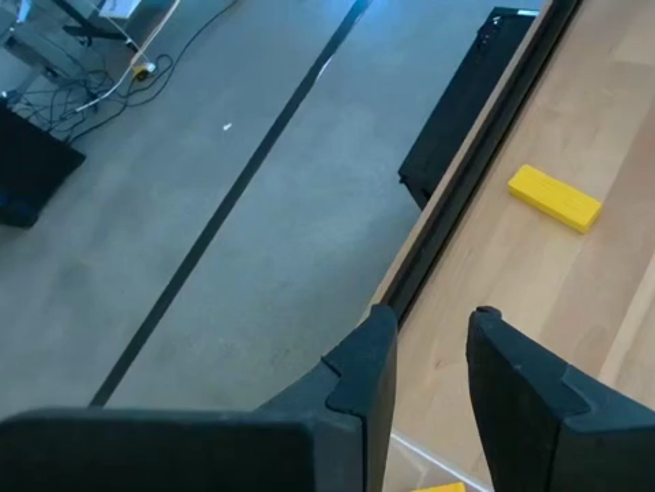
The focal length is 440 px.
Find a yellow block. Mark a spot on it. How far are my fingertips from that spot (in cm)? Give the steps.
Where the fingertips would meet: pixel (432, 328), depth: about 11.0 cm
Yellow block: pixel (534, 186), depth: about 36.4 cm
Forward = object depth - fingertip depth = 36.4 - 11.0 = 25.4 cm
Right of the fingertips: about 10.7 cm
Down from the fingertips: about -7.2 cm
Straight-line distance = sqrt(forward^2 + right^2 + down^2) = sqrt(25.4^2 + 10.7^2 + (-7.2)^2) = 28.5 cm
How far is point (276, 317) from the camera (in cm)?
138.4
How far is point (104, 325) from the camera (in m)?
1.639
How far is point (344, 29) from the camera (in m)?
1.882
